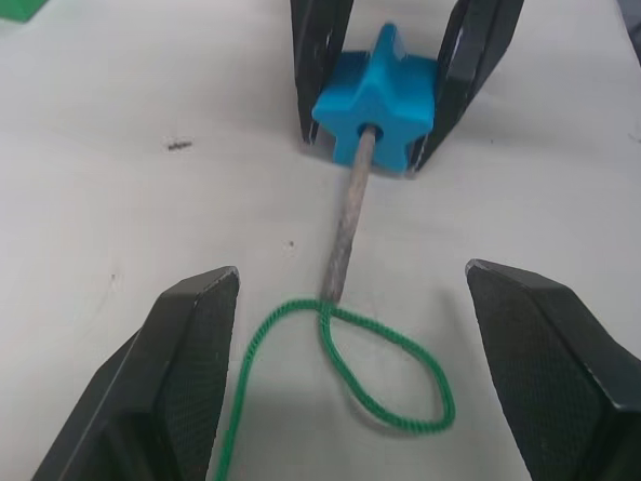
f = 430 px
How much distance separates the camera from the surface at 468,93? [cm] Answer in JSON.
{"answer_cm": 11.3}

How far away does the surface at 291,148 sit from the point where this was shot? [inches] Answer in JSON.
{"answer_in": 5.1}

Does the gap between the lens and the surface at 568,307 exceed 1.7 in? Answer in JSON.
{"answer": true}

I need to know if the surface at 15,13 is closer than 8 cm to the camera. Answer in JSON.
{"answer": false}

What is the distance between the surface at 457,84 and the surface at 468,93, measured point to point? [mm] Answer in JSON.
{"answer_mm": 4}

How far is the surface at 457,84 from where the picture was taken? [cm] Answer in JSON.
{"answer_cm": 11.1}

